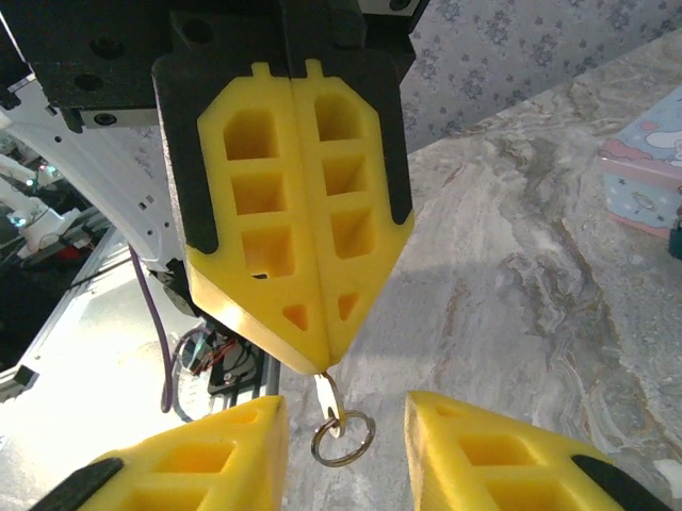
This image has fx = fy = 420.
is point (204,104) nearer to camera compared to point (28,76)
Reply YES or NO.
YES
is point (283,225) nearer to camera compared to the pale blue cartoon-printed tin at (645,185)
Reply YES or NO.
YES
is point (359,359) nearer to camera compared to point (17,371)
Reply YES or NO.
YES
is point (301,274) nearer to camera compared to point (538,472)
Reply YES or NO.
NO
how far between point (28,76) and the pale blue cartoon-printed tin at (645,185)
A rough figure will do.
about 51 centimeters
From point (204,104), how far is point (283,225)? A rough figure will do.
about 3 centimeters
